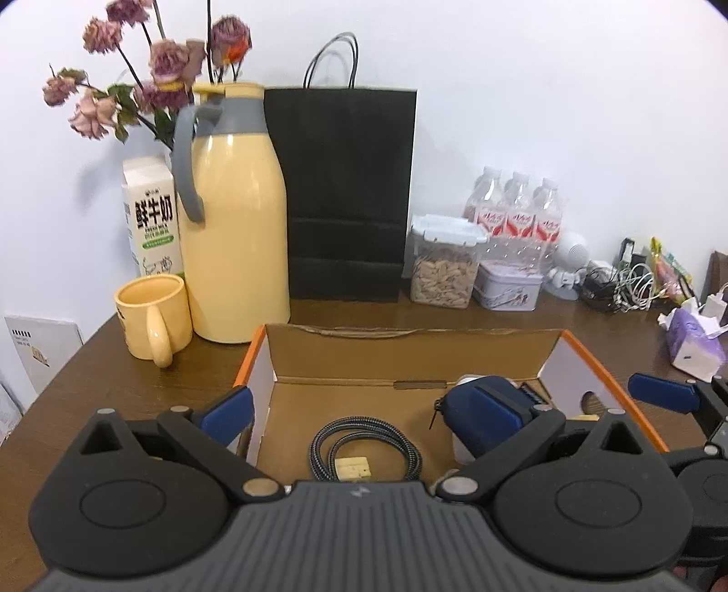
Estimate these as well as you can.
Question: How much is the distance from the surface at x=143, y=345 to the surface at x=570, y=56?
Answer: about 0.873 m

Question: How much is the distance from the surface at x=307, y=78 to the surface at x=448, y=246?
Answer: about 0.371 m

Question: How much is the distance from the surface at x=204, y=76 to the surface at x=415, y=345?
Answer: about 0.477 m

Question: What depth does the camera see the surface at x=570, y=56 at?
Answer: about 0.444 m

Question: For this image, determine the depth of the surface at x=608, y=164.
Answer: about 0.544 m

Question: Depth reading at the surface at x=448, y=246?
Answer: about 0.487 m

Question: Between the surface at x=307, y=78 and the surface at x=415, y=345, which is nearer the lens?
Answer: the surface at x=415, y=345

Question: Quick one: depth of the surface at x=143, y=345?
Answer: about 0.339 m

